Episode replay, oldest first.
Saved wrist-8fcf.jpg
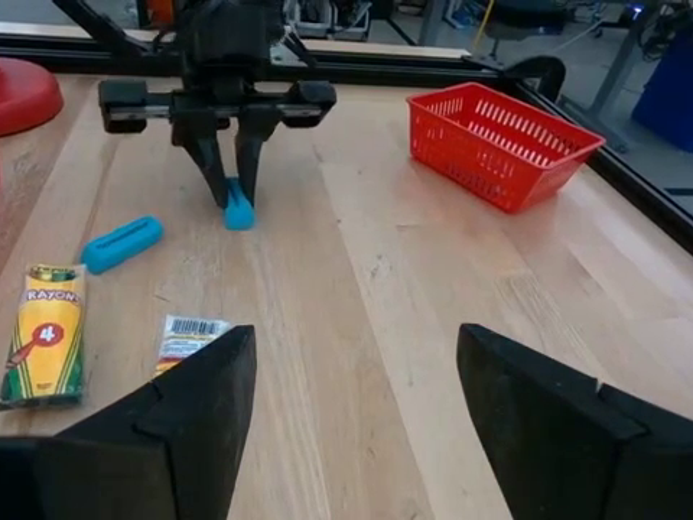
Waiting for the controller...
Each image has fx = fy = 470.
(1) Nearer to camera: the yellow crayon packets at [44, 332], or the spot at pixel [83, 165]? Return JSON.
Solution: {"result": "yellow crayon packets at [44, 332]"}
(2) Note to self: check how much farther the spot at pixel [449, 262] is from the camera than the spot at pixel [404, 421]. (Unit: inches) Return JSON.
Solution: {"result_in": 4.4}
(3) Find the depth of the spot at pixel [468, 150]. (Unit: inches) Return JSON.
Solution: {"result_in": 16.9}
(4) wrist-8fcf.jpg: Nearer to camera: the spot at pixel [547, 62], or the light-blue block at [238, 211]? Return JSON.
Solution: {"result": "light-blue block at [238, 211]"}
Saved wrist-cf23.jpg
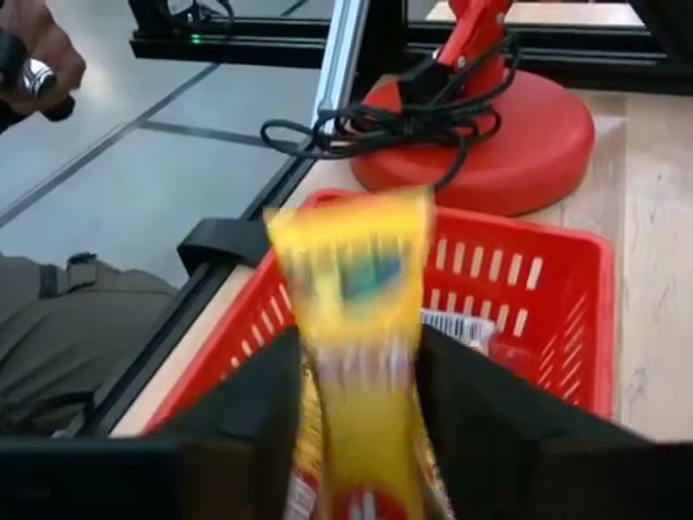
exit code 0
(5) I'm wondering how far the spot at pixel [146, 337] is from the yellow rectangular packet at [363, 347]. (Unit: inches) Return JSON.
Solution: {"result_in": 6.2}
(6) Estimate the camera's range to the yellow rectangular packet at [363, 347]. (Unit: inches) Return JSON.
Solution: {"result_in": 3.7}
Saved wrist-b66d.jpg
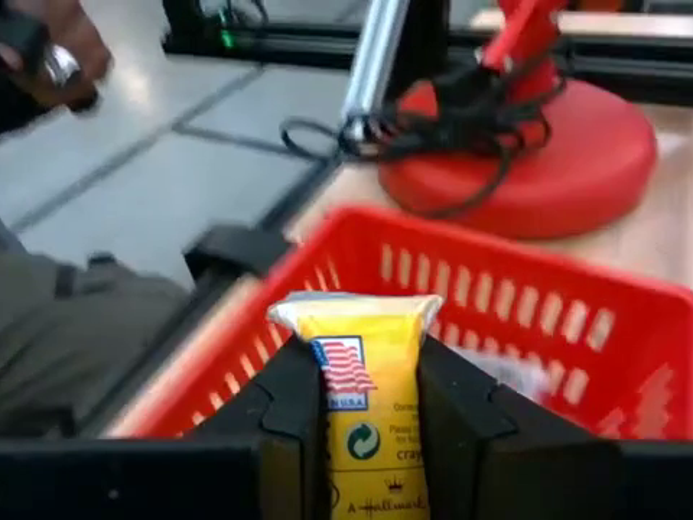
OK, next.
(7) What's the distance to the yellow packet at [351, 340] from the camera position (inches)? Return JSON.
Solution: {"result_in": 3.4}
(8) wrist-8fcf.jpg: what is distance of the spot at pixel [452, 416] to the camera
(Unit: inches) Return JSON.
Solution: {"result_in": 10.2}
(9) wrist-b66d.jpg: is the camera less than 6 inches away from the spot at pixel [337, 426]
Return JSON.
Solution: {"result": true}
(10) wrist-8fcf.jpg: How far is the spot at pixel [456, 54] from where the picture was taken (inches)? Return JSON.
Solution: {"result_in": 28.9}
